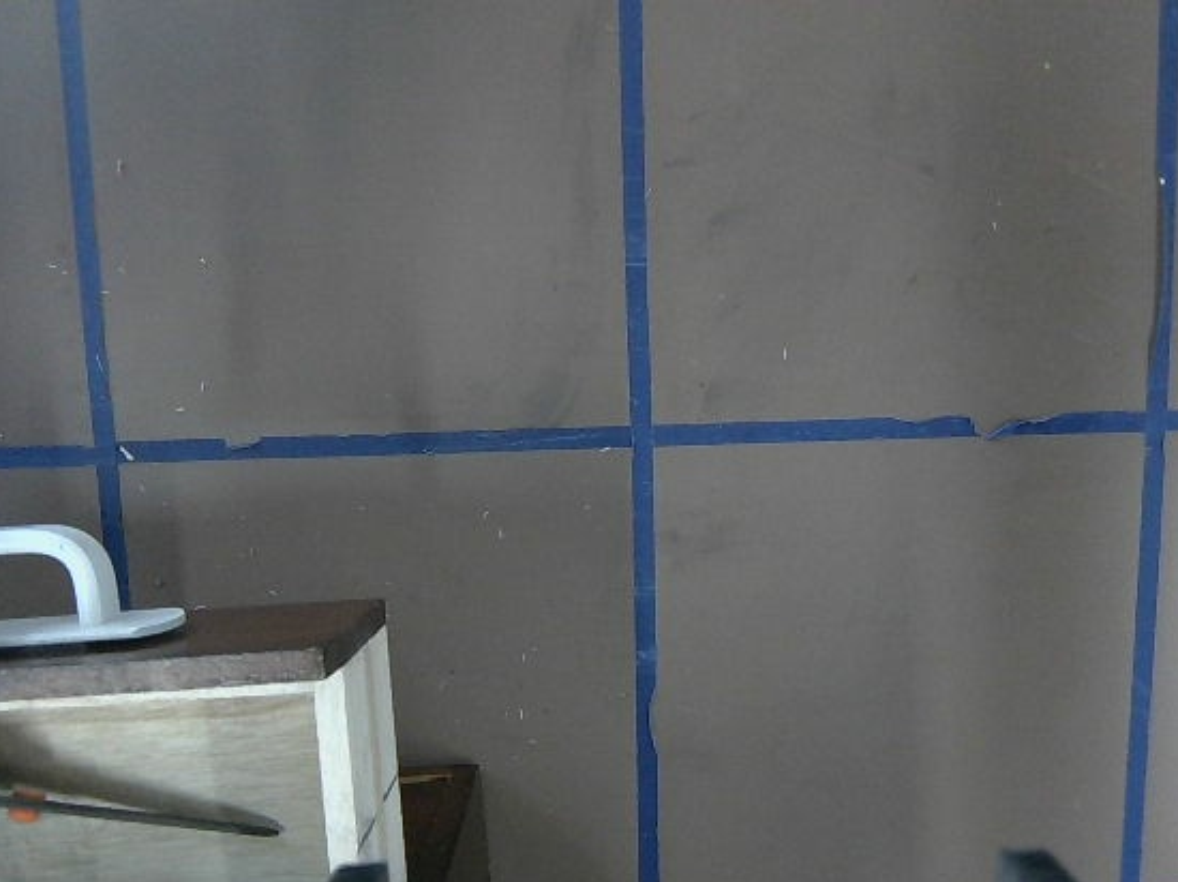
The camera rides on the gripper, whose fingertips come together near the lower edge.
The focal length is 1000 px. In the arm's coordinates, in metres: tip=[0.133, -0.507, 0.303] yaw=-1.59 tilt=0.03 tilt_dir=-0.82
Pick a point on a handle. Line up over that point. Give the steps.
Handle: at (63, 544)
Spot straight below the gripper: (629, 589)
Error right in the picture ≈ -0.197 m
Error up in the picture ≈ 0.039 m
Picture right, in the arm's axes = (cos(yaw), sin(yaw)) = (cos(-1.59), sin(-1.59)) = (-0.019, -1.000)
Picture up, in the arm's axes = (-sin(yaw), cos(yaw)) = (1.000, -0.019)
Move = error right × picture right + error up × picture up = -0.197 × (-0.019, -1.000) + 0.039 × (1.000, -0.019) = (0.043, 0.196) m
Goal = tip + move = (0.133, -0.507) + (0.043, 0.196) = (0.176, -0.311) m
Length of the move = √(0.043² + 0.196²) = 0.201 m
Lined up before moving (within 0.02 m)? 0.201 ≥ 0.02, so no
